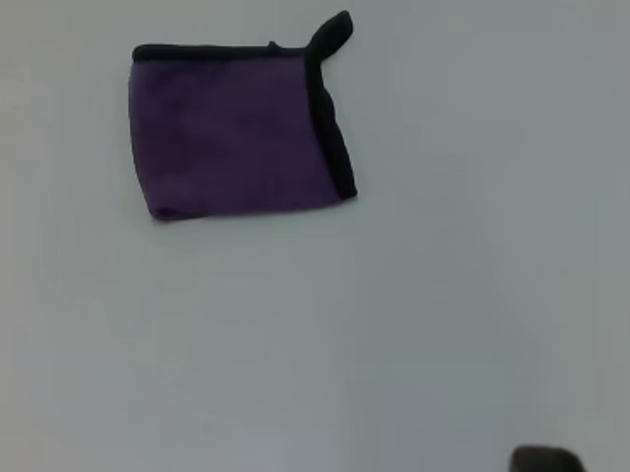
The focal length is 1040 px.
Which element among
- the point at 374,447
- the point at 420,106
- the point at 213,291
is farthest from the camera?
the point at 420,106

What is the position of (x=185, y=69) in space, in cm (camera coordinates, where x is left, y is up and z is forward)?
(7.5, 9.7, 60.4)

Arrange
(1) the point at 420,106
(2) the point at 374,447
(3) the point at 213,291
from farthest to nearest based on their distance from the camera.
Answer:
(1) the point at 420,106, (3) the point at 213,291, (2) the point at 374,447

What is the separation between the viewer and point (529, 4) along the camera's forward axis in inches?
25.20

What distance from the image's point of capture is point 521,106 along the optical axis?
59.8cm

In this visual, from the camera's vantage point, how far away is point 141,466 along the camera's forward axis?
490mm

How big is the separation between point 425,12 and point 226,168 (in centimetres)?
16.7

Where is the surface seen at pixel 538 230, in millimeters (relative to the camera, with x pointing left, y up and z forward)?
(-119, 3, 554)

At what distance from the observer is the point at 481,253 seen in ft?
1.793

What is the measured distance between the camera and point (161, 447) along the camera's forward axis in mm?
494

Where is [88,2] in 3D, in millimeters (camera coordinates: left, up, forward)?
(140, 144, 647)

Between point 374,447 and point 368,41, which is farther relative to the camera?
point 368,41

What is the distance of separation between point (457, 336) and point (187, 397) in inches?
5.41

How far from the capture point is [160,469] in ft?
1.602

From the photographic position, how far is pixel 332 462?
0.488 meters

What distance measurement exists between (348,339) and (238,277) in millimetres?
67

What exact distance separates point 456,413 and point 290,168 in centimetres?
16.3

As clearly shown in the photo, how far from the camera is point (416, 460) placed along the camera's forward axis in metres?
0.487

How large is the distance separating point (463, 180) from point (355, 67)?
0.330 ft

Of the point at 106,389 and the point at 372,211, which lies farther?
the point at 372,211

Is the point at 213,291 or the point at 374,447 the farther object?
the point at 213,291

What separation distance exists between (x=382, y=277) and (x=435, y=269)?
1.12 inches

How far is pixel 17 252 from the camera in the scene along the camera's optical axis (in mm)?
553
